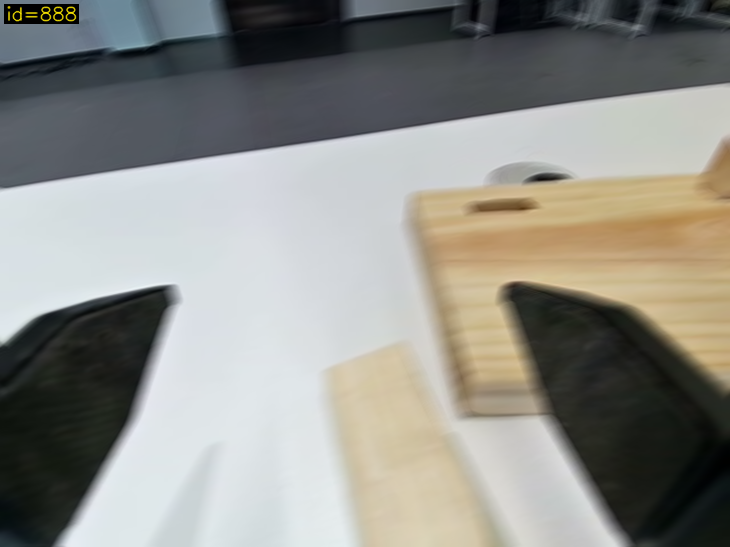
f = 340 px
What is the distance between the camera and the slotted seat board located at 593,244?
192 millimetres
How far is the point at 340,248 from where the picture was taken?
241 millimetres
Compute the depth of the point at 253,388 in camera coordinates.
165 millimetres
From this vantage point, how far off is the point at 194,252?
250 millimetres
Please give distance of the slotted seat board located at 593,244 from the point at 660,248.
33 millimetres
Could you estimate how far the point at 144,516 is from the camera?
128 millimetres
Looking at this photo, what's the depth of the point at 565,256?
186 millimetres
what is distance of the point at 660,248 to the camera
186 millimetres
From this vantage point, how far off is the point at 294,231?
260 millimetres
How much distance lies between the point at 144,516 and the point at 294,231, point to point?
186 millimetres
